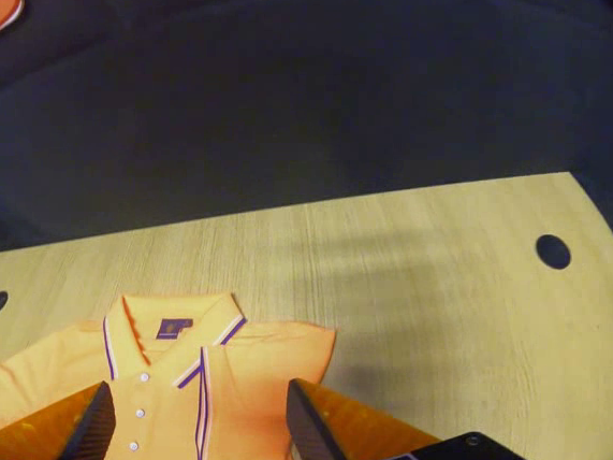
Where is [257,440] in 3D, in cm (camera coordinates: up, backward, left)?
(-20.2, -24.4, 2.6)

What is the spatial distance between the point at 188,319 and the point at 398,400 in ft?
0.786

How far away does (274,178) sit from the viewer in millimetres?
421

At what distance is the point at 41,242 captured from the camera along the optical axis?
491 millimetres

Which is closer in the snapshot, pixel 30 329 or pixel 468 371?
pixel 468 371

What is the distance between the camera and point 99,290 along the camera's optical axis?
15.76 inches

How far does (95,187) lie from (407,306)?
423 mm

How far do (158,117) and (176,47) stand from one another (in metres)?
0.096

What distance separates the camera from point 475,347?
28.9cm

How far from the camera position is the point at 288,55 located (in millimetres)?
279

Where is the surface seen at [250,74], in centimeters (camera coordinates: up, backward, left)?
(16.5, -29.3, 4.1)

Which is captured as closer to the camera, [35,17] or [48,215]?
[35,17]

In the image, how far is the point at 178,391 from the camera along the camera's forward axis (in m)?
0.284

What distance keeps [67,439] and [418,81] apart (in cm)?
38.9

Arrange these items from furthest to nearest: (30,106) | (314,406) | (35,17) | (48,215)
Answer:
1. (48,215)
2. (30,106)
3. (35,17)
4. (314,406)

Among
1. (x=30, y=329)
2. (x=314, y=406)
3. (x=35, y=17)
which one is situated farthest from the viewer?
(x=30, y=329)

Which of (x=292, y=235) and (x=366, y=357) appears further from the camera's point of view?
(x=292, y=235)

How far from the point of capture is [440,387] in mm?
266

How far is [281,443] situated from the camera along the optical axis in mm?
241

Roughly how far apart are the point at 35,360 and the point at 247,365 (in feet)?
0.942

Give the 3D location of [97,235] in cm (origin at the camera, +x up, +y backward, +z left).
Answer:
(-0.9, -49.2, 34.1)

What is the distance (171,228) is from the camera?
476 millimetres

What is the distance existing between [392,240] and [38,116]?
444 millimetres
